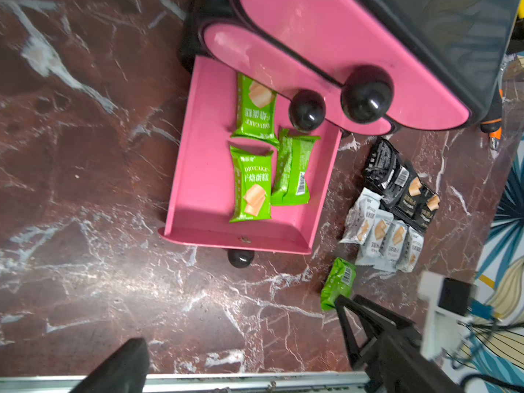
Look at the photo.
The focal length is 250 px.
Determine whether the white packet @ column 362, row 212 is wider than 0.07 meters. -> No.
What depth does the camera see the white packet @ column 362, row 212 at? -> Approximately 35.5 centimeters.
